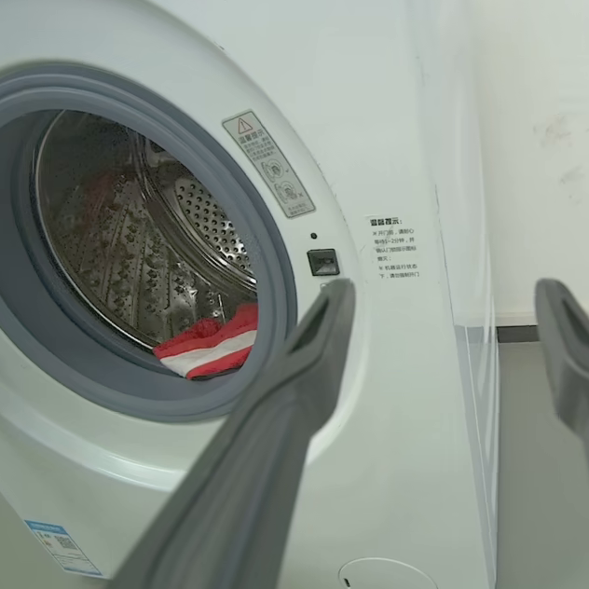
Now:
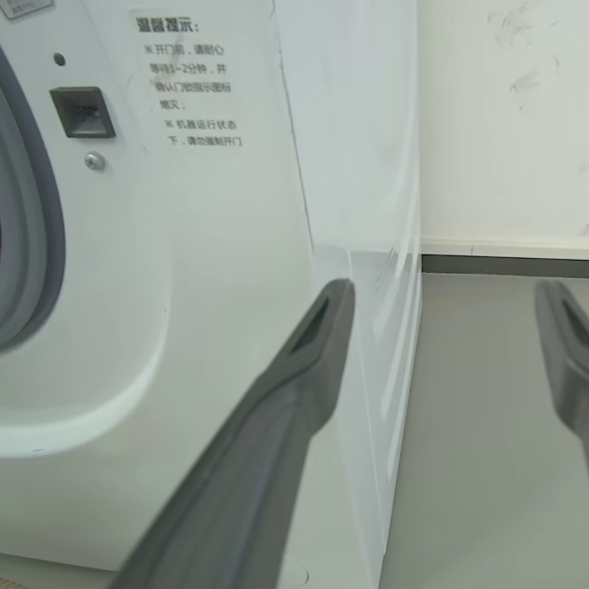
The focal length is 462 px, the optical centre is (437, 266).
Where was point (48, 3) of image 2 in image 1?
[312, 208]
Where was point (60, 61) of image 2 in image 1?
[314, 236]
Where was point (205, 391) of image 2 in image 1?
[378, 430]
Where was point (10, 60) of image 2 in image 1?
[284, 237]
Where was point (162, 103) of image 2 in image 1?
[378, 258]
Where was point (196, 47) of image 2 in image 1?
[399, 231]
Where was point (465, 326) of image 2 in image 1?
[541, 388]
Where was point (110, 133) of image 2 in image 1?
[337, 272]
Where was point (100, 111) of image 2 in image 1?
[332, 260]
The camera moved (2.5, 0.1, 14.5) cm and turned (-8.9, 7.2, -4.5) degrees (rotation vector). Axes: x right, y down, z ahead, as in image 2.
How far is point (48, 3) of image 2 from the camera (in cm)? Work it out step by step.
In image 1: (312, 208)
Lens distortion: too large to triangulate
Estimated depth ≈ 17.6 cm
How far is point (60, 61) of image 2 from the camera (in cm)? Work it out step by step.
In image 1: (314, 236)
Lens distortion: too large to triangulate
Estimated depth ≈ 18.9 cm
